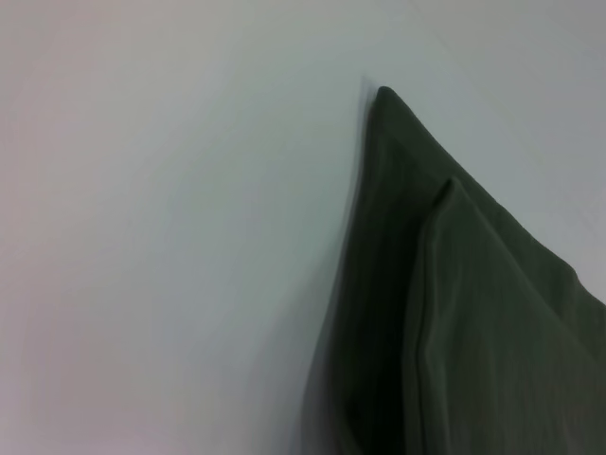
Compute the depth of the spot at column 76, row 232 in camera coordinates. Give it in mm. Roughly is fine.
About 162 mm
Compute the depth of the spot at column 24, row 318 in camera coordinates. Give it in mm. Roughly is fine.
About 148 mm
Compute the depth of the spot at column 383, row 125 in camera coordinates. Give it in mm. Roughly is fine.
About 272 mm
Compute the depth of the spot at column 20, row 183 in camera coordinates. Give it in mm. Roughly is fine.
About 155 mm
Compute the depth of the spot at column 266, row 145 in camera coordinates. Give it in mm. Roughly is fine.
About 219 mm
